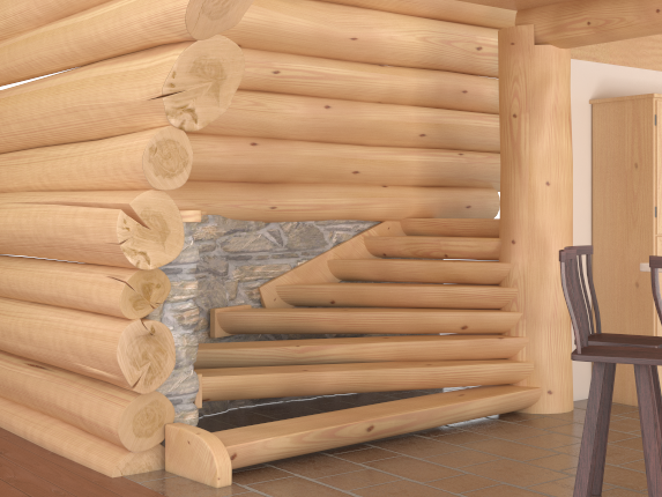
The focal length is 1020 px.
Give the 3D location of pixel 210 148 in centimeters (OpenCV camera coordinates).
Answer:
(-89, -74, 750)

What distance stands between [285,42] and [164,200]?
2.46 metres

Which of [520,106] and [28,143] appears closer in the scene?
[28,143]

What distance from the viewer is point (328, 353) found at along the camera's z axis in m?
7.26

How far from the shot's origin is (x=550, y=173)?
7.74 meters

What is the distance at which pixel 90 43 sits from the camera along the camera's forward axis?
6.15 metres

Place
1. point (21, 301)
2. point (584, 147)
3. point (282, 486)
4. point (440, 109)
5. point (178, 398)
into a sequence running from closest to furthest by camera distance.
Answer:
1. point (282, 486)
2. point (178, 398)
3. point (21, 301)
4. point (584, 147)
5. point (440, 109)

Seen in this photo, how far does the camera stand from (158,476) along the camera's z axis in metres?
5.83

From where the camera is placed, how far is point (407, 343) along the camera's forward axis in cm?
744

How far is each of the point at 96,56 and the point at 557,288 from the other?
3.79 metres

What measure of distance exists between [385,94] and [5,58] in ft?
10.1

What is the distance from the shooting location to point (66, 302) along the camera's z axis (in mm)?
6417

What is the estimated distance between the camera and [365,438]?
6539 mm

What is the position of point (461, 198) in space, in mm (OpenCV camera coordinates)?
(1152, -446, 9072)

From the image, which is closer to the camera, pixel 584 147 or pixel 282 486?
pixel 282 486

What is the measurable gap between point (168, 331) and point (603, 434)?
246 centimetres

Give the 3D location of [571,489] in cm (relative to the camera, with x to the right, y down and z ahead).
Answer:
(130, 130, 563)

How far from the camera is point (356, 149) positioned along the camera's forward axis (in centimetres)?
837

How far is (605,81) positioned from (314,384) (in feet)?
12.0

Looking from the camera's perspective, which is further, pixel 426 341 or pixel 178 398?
pixel 426 341

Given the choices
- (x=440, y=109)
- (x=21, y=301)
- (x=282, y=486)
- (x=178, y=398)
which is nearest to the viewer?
(x=282, y=486)

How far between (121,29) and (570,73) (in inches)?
143

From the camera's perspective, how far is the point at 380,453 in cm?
642
